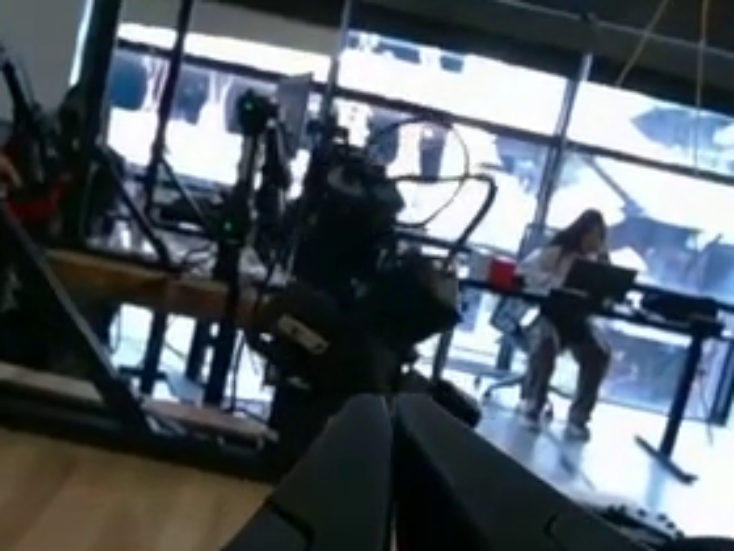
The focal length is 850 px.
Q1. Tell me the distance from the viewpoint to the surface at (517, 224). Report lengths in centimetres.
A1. 438 cm

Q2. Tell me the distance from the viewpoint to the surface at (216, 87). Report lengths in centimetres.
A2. 424 cm

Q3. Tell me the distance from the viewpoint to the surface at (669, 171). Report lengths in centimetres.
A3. 439 cm

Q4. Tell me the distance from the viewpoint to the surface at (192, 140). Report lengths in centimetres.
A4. 425 cm

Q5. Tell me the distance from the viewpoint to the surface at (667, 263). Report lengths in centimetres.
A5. 443 cm

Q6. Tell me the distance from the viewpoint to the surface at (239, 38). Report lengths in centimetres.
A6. 424 cm

